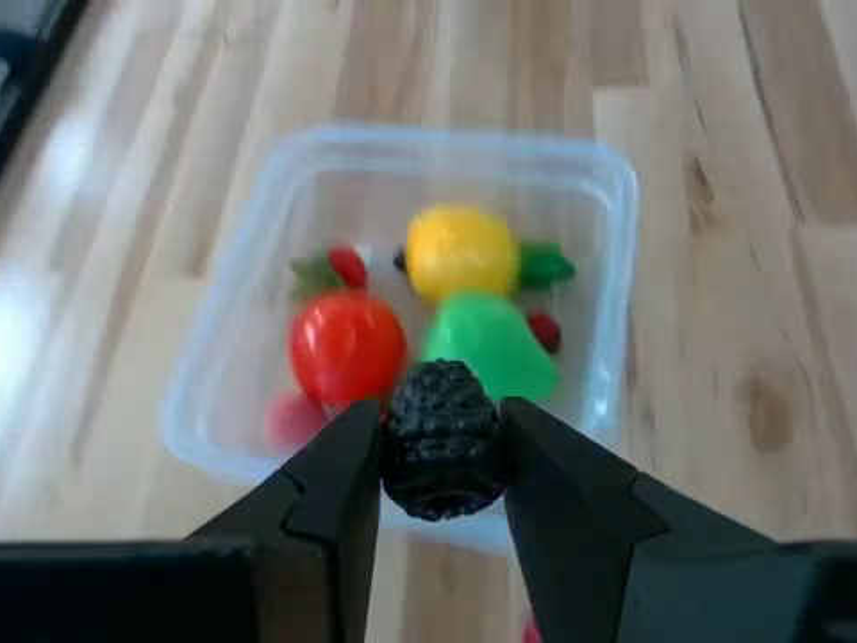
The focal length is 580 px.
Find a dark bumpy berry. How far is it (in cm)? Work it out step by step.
Pixel: (443, 429)
Endpoints: (444, 361), (444, 518)
Size in pixels = 518 − 361 = 157 px
Physical size ≈ 2.8 cm
Depth = focal length × physical size ÷ size in pixels = 580 × 2.8 ÷ 157 = 10.3 cm
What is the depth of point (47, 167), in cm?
41.3
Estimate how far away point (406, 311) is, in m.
0.307
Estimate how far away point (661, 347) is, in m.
0.274
